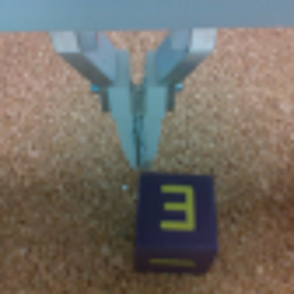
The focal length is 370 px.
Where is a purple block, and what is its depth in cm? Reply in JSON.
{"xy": [176, 225], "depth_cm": 15.4}
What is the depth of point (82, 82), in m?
0.246
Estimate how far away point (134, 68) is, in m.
0.255
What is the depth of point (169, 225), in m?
0.154
